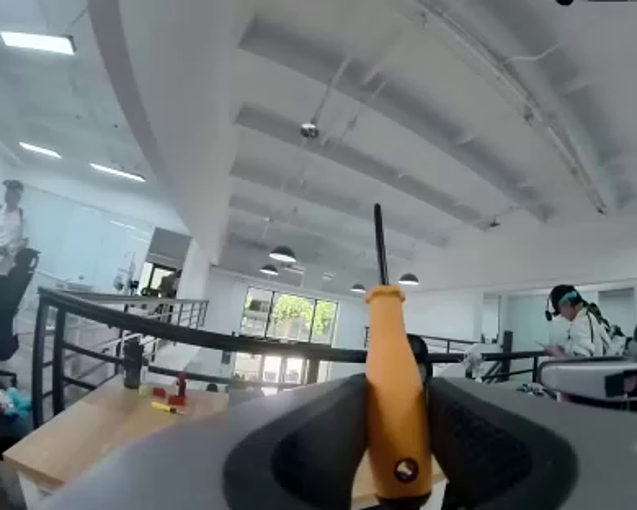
Relative to the camera, the orange screwdriver at (394, 396) sits at a depth of 0.10 m.
Seen from the camera, point (177, 402) lies at a depth of 0.90 m.
The orange screwdriver at (394, 396) lies at a distance from point (414, 208) of about 5.38 m.
Behind point (530, 172), at a greater camera distance, sits point (190, 283), by 3.01 m.
The camera's distance to point (443, 98) comes out to 2.33 m.
